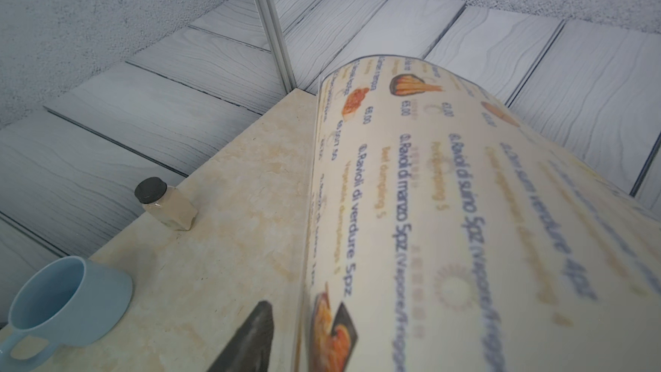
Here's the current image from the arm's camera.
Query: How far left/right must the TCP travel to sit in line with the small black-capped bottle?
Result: 28.1 cm to the left
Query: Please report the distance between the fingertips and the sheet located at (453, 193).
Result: 5.6 cm
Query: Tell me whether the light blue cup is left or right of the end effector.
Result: left
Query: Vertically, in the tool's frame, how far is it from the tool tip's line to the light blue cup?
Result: 20.4 cm down
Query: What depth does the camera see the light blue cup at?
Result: 31.4 cm
